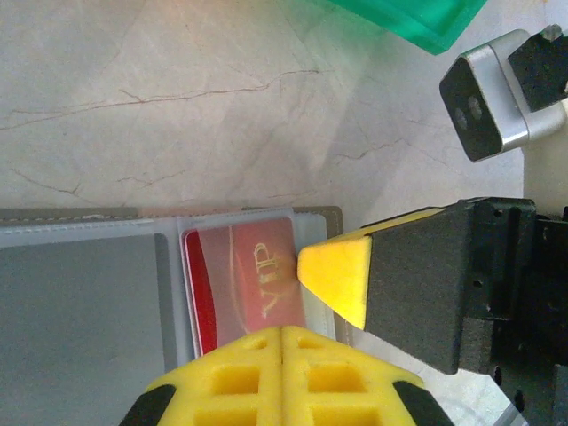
Let me know if the green bin at (x=408, y=18) or the open card holder at (x=81, y=303) is nearer to the fingertips.
open card holder
How far would the fingers have to move in a straight line to touch the red card at (x=244, y=284)? In cm, please.
4.5
